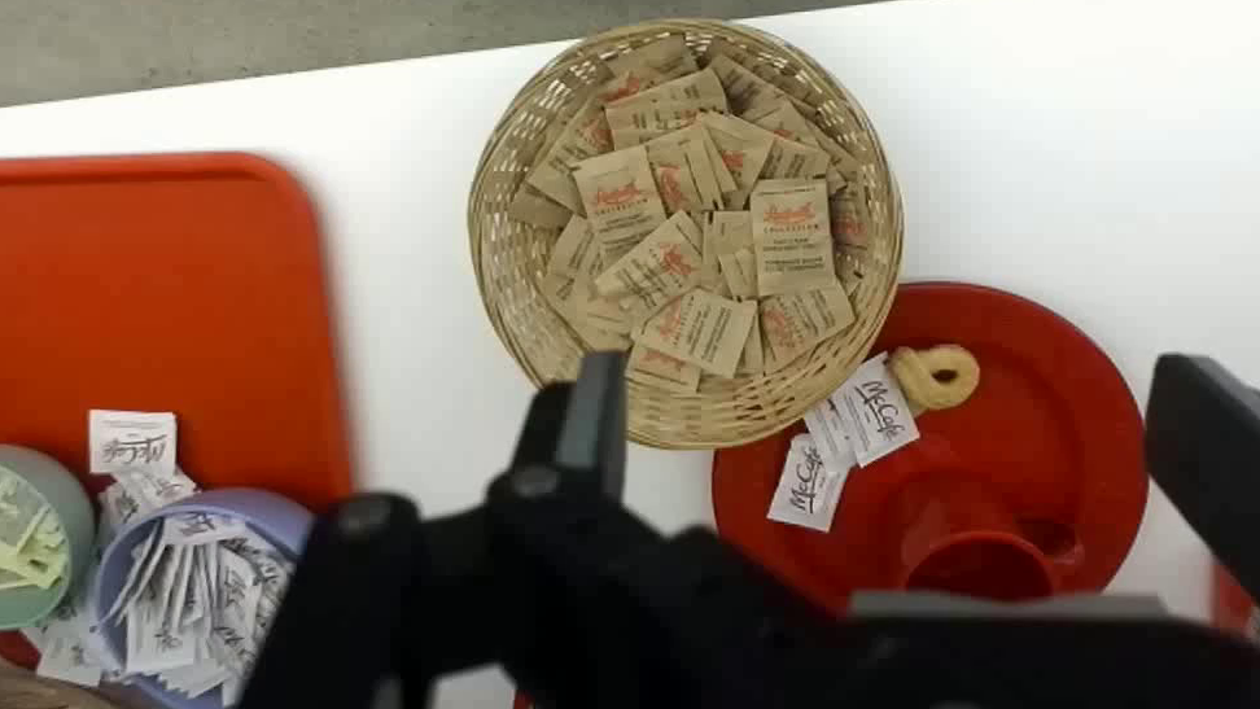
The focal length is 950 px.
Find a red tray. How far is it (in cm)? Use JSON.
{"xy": [118, 298], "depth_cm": 62.9}
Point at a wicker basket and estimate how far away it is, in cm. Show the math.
Position in the image: (499, 206)
Opposite edges: (499, 120), (876, 338)
Size in pixels = sqrt((876 - 499)**2 + (338 - 120)**2) = 435 px
Physical size ~ 23.6 cm
Depth = focal length * physical size / size in pixels = 950 * 23.6 / 435 = 51.5 cm
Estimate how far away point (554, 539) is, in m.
0.107
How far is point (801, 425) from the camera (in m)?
0.614
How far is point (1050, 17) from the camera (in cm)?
53.8
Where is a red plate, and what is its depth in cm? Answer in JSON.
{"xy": [1077, 403], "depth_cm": 59.1}
